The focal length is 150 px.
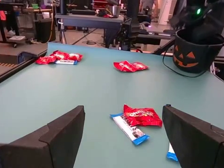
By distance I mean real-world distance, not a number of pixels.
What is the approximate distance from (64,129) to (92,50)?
0.746 metres

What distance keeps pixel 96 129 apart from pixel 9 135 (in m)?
0.159

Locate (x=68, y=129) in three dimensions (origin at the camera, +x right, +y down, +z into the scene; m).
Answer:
(-0.022, 0.023, 0.075)

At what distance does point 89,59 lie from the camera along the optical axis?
66.8 centimetres

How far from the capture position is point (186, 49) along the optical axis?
21.55 inches

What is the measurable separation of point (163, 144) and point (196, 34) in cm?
42.4

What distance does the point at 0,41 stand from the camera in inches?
138.18

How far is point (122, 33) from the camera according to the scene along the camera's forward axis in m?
0.705

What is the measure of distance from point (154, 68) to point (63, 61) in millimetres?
377

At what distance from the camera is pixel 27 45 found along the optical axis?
3613 mm

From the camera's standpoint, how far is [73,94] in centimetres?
40.4

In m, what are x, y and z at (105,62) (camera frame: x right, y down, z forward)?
(-0.029, -0.090, 0.647)

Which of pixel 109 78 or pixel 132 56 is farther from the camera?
pixel 132 56

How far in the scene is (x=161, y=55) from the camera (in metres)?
0.785

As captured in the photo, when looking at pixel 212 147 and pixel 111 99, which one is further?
pixel 111 99

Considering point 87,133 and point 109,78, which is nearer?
point 87,133

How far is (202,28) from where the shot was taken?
510mm
